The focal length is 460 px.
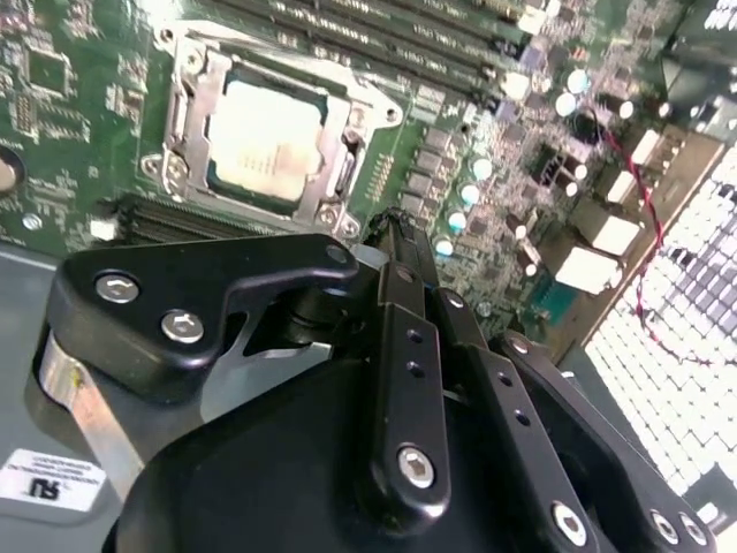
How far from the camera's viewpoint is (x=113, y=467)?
0.229 feet

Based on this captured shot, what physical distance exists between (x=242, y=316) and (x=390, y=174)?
12.9cm

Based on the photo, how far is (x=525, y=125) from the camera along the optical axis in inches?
7.78

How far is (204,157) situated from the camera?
197 mm

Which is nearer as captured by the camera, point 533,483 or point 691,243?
point 533,483

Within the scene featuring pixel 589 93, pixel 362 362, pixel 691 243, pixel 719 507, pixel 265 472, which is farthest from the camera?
pixel 589 93

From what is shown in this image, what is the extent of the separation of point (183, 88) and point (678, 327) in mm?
212

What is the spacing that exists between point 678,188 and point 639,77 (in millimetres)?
49

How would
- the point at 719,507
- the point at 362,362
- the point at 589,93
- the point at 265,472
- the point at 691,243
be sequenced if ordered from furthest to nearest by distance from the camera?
the point at 589,93 > the point at 691,243 > the point at 719,507 > the point at 362,362 > the point at 265,472

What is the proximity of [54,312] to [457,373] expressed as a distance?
78 mm

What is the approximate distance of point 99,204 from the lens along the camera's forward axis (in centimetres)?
19.7

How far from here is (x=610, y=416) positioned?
0.182 meters

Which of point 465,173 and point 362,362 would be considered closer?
point 362,362

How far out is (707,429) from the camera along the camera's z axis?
0.143m

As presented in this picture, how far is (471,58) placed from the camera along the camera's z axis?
182mm

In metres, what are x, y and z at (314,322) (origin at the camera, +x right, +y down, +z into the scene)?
(-0.013, 0.012, 0.112)

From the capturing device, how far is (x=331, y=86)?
18.9 cm

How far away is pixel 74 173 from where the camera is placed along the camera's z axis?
0.208 metres

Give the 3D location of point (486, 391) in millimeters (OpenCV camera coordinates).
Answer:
(24, 23, 90)

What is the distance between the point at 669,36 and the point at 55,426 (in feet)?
0.779

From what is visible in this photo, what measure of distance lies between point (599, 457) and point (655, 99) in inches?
6.43

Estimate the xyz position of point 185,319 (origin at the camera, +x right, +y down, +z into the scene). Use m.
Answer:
(-0.030, 0.008, 0.075)

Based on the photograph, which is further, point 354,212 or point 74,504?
point 354,212
